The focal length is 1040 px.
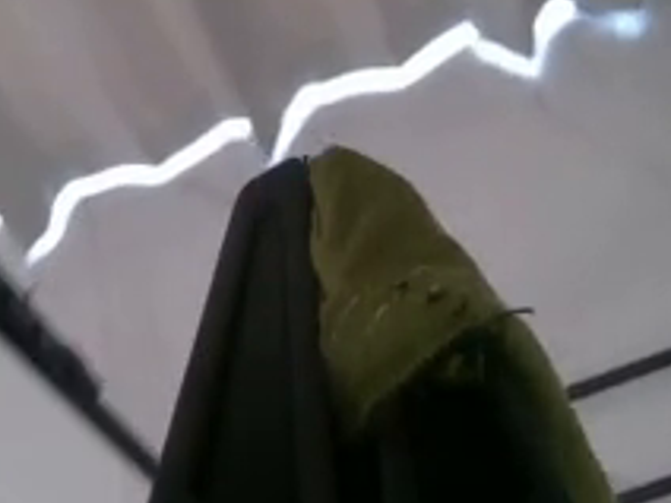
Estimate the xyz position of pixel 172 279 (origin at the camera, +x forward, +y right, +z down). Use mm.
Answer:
(1513, -241, 42)

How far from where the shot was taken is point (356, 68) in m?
1.583

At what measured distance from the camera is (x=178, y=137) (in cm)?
159.5

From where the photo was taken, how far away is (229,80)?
1483 mm

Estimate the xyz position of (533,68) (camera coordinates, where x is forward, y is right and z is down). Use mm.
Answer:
(1557, 295, -276)

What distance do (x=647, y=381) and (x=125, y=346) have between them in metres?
0.703

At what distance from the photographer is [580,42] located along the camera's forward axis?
5.133ft

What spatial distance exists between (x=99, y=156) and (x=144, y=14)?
0.294 metres

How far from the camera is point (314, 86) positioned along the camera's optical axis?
159.3cm

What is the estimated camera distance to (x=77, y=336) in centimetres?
149.4

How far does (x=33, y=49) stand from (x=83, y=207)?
319mm

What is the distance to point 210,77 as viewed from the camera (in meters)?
1.485

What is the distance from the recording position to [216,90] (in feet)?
4.918

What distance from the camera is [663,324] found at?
1289mm

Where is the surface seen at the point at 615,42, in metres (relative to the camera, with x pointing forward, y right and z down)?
(1.554, 0.415, -0.311)

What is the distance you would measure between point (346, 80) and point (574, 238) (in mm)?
441
